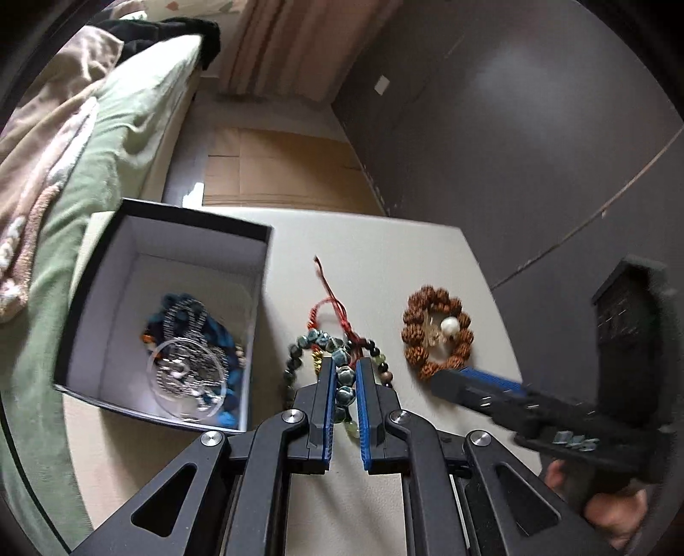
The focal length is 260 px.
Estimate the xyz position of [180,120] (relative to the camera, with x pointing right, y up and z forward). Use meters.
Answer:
(-0.569, 0.615, 0.628)

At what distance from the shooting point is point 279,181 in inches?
34.60

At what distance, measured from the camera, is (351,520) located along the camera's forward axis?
13.6 centimetres

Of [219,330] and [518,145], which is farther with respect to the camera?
[518,145]

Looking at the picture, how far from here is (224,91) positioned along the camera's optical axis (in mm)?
957

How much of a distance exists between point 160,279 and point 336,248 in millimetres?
152

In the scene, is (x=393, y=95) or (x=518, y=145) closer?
(x=518, y=145)

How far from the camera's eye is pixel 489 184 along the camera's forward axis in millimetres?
607

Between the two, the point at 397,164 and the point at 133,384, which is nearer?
the point at 133,384

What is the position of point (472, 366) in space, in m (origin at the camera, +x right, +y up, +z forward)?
(0.133, -0.071, 0.244)

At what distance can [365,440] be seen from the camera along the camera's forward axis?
0.074m

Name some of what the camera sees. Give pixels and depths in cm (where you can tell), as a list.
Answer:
- green bead bracelet (342,377)
- black box (171,252): 15.7 cm

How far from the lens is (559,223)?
44.6 cm

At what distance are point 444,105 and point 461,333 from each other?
846 millimetres

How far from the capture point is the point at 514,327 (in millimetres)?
587

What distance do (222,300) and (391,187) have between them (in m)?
0.961

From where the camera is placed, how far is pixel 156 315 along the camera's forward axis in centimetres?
12.9

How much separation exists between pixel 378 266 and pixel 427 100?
88.7cm
